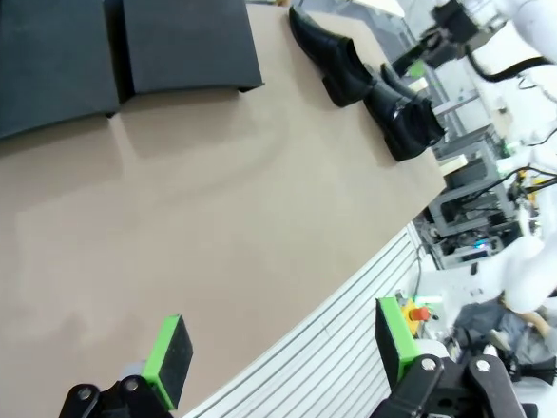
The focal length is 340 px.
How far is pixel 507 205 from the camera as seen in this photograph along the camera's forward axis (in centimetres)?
207.2

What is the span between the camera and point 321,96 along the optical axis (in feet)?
2.342

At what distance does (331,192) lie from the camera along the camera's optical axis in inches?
25.35

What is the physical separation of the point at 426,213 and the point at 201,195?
2.550 metres

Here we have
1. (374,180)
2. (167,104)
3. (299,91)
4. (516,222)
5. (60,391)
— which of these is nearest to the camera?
(60,391)

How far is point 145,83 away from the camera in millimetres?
385

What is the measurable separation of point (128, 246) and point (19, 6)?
1.068ft

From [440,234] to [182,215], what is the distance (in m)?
2.580

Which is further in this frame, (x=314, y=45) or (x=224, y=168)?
(x=314, y=45)

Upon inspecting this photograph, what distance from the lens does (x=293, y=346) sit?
2.167 feet

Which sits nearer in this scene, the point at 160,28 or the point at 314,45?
the point at 160,28

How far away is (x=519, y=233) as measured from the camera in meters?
2.193

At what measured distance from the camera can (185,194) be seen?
0.455m

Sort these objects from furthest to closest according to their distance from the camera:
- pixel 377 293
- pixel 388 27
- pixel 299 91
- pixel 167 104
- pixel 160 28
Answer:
pixel 388 27 → pixel 377 293 → pixel 299 91 → pixel 167 104 → pixel 160 28

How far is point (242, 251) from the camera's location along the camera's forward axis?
0.487m

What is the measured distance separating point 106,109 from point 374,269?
74.8 centimetres

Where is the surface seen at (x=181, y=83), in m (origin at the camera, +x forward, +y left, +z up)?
(0.419, 0.126, 0.165)

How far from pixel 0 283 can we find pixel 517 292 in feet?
3.304

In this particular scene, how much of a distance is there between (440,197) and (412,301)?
5.909 ft

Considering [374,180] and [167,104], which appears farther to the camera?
[374,180]

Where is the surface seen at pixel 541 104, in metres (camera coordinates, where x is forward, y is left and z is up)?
(2.544, -2.538, 1.023)

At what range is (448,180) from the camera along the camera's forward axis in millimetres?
2524

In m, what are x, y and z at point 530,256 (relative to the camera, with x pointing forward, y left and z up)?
(0.719, -0.652, -0.117)
